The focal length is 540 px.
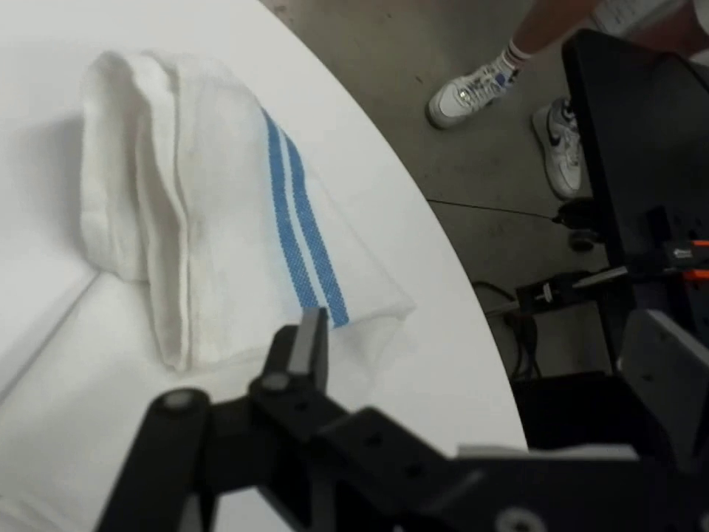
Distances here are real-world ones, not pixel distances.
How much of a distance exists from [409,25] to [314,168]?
1.422 metres

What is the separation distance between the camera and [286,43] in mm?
385

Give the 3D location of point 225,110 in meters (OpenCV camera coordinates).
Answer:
(-0.067, -0.081, 0.285)

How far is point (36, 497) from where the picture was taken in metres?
0.241

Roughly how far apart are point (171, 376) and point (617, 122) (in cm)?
39.4

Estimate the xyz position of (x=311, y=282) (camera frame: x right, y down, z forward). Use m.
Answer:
(-0.026, 0.010, 0.334)

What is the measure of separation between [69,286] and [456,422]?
0.795ft

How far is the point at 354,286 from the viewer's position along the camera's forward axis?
350 mm

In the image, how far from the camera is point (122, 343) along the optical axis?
28.0 cm

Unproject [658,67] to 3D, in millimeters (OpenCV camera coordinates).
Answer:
(281, -183, 493)

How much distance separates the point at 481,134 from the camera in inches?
63.26

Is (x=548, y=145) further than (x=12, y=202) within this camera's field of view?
Yes

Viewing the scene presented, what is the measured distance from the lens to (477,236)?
1.494m

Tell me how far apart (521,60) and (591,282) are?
120.0 centimetres

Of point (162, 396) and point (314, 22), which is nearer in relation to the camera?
point (162, 396)

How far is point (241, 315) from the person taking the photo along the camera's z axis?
0.309m

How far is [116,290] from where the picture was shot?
28.7 centimetres

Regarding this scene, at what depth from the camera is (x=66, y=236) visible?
0.287 meters

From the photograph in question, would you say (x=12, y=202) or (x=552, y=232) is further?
(x=552, y=232)

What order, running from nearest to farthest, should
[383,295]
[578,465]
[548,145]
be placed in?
[578,465] → [383,295] → [548,145]

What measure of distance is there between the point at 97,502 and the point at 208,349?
0.283ft

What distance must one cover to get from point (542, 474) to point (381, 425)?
2.9 cm

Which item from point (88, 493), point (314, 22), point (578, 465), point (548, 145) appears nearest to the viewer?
point (578, 465)
